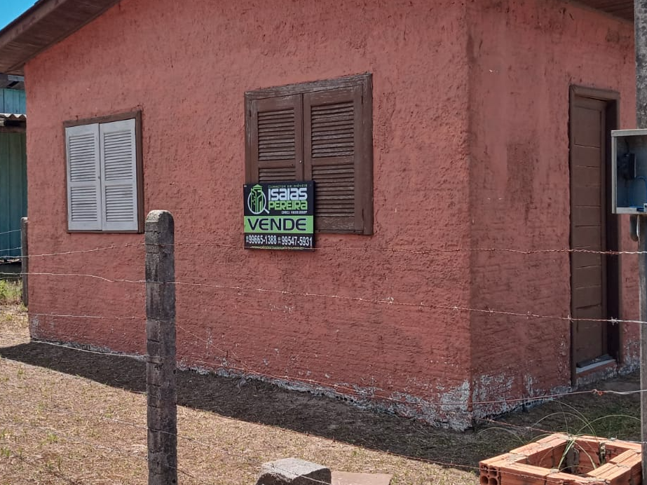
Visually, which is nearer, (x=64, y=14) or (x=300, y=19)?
(x=300, y=19)

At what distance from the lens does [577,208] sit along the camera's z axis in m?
7.66

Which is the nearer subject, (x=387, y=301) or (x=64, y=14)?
(x=387, y=301)

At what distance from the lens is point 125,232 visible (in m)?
8.93

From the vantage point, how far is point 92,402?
716 cm

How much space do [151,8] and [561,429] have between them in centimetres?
571

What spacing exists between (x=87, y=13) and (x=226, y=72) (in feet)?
7.87

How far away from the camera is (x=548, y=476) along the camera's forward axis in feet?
12.6

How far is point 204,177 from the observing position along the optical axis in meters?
8.05

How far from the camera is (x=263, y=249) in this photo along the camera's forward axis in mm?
7549

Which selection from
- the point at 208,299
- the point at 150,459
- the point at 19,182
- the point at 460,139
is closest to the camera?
the point at 150,459

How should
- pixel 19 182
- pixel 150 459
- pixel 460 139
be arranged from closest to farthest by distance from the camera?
pixel 150 459 → pixel 460 139 → pixel 19 182

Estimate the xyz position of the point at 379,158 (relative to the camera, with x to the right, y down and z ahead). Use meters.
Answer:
(0.45, -0.68, 6.71)

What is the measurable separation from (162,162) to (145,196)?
453mm

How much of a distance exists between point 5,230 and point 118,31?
10.8 metres

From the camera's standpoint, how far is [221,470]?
5.32 m

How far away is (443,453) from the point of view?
5794mm

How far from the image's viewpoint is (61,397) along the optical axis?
24.0 feet

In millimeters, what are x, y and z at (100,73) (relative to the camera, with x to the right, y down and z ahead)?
(-2528, -1914, 9147)

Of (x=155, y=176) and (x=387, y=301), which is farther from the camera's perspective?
(x=155, y=176)

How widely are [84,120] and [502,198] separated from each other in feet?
16.7

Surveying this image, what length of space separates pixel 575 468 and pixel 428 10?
354 centimetres

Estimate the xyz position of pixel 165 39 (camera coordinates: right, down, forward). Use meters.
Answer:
(-1.65, -2.11, 8.42)
